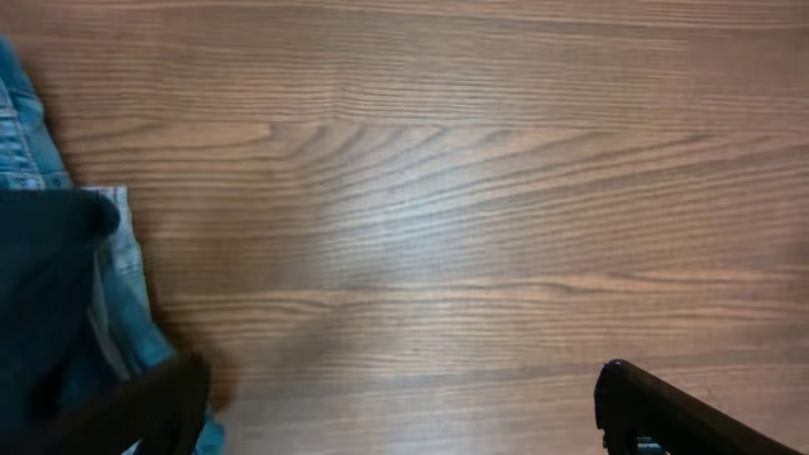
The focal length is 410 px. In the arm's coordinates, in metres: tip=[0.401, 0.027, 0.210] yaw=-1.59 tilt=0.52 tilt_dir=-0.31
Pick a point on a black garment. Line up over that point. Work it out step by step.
Black garment: at (57, 223)
Spot straight below the gripper: (356, 286)
Error right in the picture ≈ -0.119 m
Error up in the picture ≈ 0.037 m
Picture right, in the arm's axes = (cos(yaw), sin(yaw)) = (cos(-1.59), sin(-1.59)) = (-0.019, -1.000)
Picture up, in the arm's axes = (-sin(yaw), cos(yaw)) = (1.000, -0.019)
Move = error right × picture right + error up × picture up = -0.119 × (-0.019, -1.000) + 0.037 × (1.000, -0.019) = (0.039, 0.118) m
Goal = tip + move = (0.401, 0.027) + (0.039, 0.118) = (0.440, 0.145) m
Distance to move = √(0.039² + 0.118²) = 0.124 m
Lined up before the move (within 0.02 m)? 0.124 ≥ 0.02, so no
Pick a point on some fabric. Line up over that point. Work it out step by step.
Fabric: at (133, 345)
Spot straight below the gripper: (356, 286)
Error right in the picture ≈ -0.136 m
Error up in the picture ≈ -0.033 m
Picture right, in the arm's axes = (cos(yaw), sin(yaw)) = (cos(-1.59), sin(-1.59)) = (-0.019, -1.000)
Picture up, in the arm's axes = (-sin(yaw), cos(yaw)) = (1.000, -0.019)
Move = error right × picture right + error up × picture up = -0.136 × (-0.019, -1.000) + (-0.033) × (1.000, -0.019) = (-0.030, 0.137) m
Goal = tip + move = (0.401, 0.027) + (-0.030, 0.137) = (0.371, 0.164) m
Distance to move = √((-0.030)² + 0.137²) = 0.140 m
Lined up before the move (within 0.02 m)? 0.140 ≥ 0.02, so no
